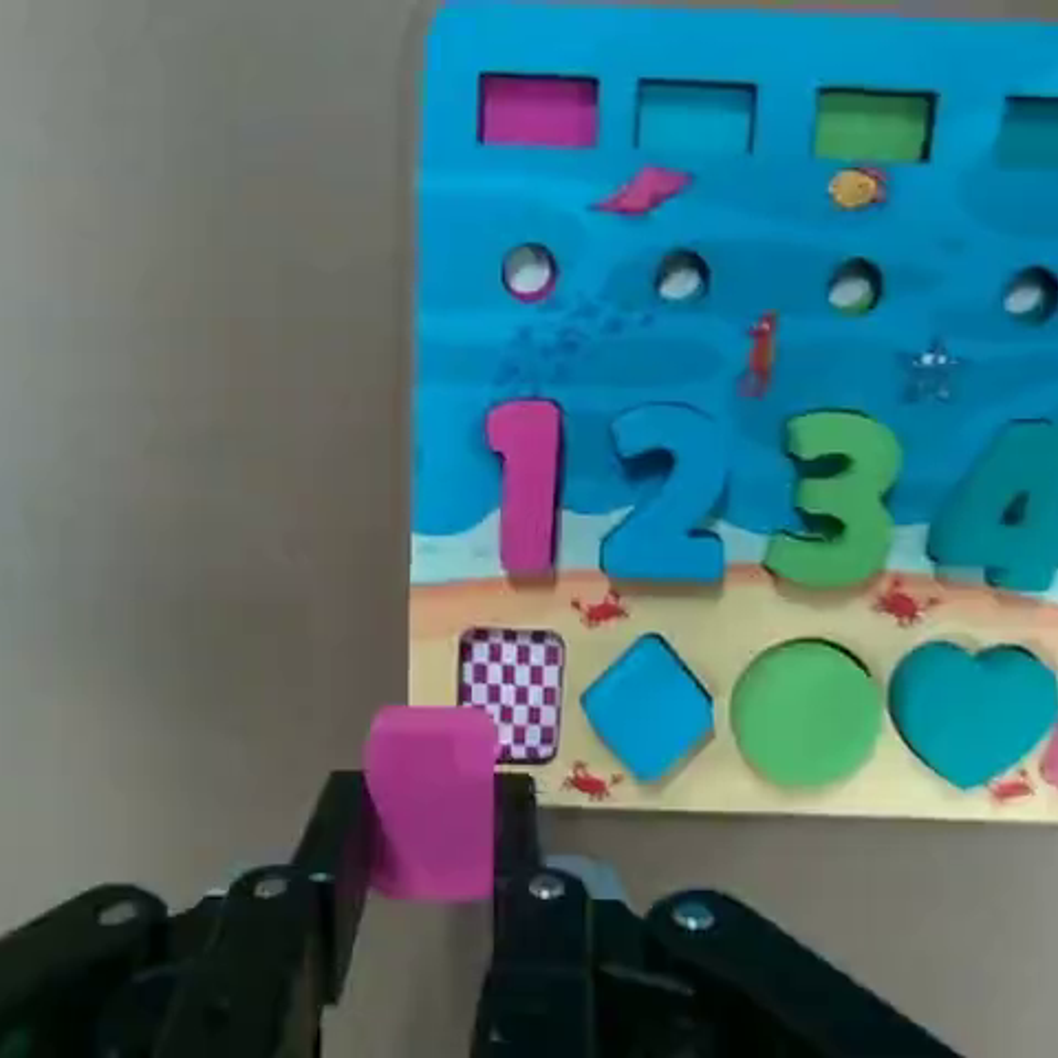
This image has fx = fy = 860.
Prompt: Judging by the image, how wide do you think the green circle at pixel x=807, y=706 is? Answer in m.
Response: 0.033 m

Prompt: Please tell me the depth of the green circle at pixel x=807, y=706 as seen from the camera. Answer in m.
Response: 0.187 m

Prompt: Before the grasp: does the teal heart at pixel x=968, y=710 fit within a 0.02 m grip aperture?
Response: No

Prompt: How far away does the red-and-white checkered square at pixel x=512, y=666 sit from the point where this was shot? Answer in m.
Response: 0.187 m

Prompt: From the camera, how far is the pink block at pixel x=428, y=759? Answer in m.
Response: 0.141 m

